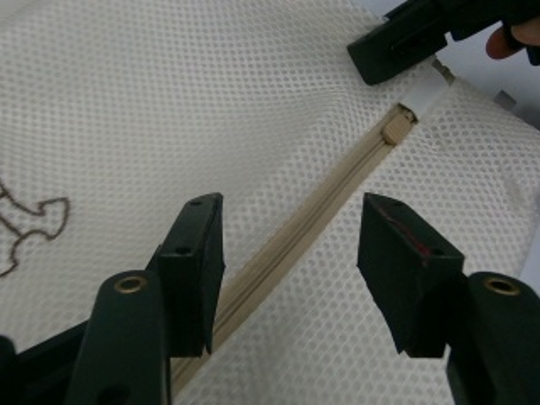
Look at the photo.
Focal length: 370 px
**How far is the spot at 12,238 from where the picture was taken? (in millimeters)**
148 millimetres

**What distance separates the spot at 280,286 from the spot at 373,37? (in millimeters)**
138 millimetres

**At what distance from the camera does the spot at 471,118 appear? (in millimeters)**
200 millimetres

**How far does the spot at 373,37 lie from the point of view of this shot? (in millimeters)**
195 millimetres

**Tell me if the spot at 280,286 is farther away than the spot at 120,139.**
no

